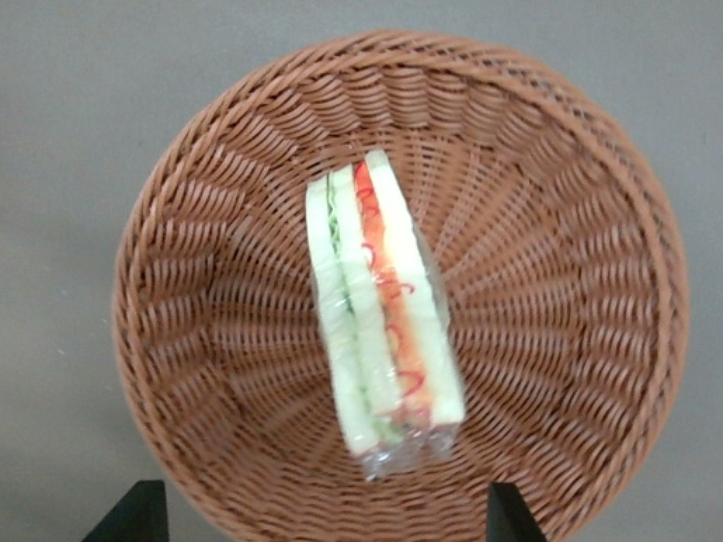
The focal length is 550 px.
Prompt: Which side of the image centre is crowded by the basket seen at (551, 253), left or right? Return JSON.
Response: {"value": "right"}

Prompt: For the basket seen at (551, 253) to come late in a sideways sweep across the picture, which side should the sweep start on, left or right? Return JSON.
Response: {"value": "left"}

